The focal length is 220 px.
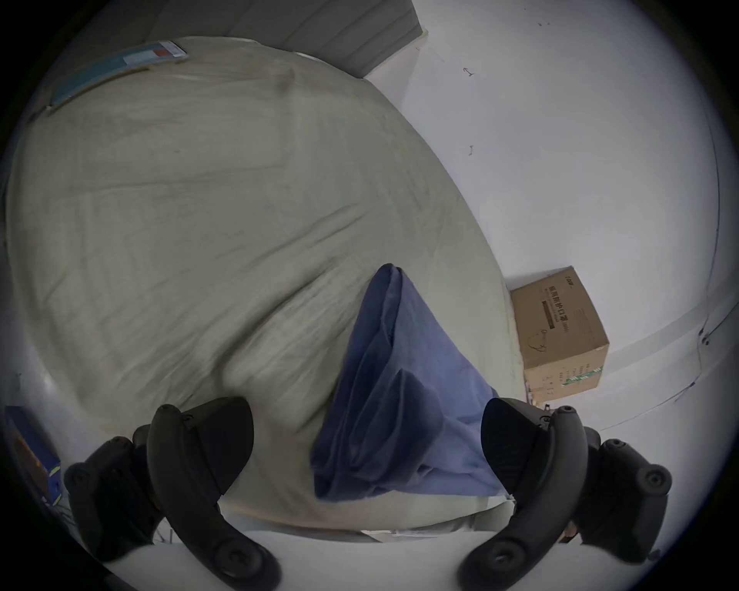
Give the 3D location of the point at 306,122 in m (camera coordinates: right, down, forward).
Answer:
(-0.069, -0.189, 0.182)

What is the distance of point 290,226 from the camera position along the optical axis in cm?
13.0

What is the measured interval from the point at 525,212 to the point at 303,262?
124.8cm

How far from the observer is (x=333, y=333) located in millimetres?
130

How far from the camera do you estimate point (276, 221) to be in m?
0.12

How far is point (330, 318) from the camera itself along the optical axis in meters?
0.13

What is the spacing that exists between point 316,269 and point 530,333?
127.0cm

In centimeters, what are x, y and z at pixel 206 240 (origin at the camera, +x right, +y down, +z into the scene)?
(-8.0, -2.8, 8.6)

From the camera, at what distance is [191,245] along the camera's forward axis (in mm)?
79

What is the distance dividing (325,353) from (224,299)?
0.203 feet

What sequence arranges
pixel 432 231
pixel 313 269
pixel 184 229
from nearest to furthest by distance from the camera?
pixel 184 229, pixel 313 269, pixel 432 231

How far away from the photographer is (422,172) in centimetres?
46.5

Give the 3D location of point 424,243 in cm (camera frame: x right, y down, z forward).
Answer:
(7.5, -7.3, 29.0)

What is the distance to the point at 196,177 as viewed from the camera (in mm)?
86

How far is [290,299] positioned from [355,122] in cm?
33.4

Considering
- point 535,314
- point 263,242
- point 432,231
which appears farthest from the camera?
point 535,314

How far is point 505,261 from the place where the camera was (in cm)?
115.6

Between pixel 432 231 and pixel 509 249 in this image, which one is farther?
pixel 509 249

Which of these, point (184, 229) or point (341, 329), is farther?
point (341, 329)

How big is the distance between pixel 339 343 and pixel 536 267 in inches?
57.34

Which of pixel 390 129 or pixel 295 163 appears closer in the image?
pixel 295 163

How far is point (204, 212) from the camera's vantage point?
8.7cm

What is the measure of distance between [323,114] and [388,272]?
23.5cm
